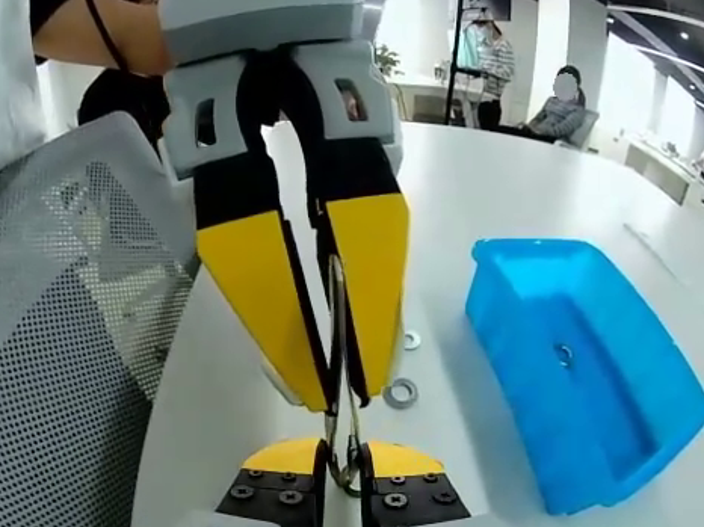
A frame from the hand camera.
The standing person located at (484, 55) sits 1507 millimeters from the camera.
From the camera's viewpoint, the farther of the seated person located at (559, 107) and the counter located at (466, 449) is the seated person.
Judging by eye, the surface at (390, 222) is 77 millimeters from the camera.
The difference in camera distance, the surface at (411, 148) minus the surface at (488, 363), is 345 millimeters.
Between the surface at (129, 435) and the surface at (231, 151), the one lying at greater depth is the surface at (129, 435).
The 3D distance between the standing person located at (484, 55) and the counter located at (466, 449) comes to 2074 millimeters.
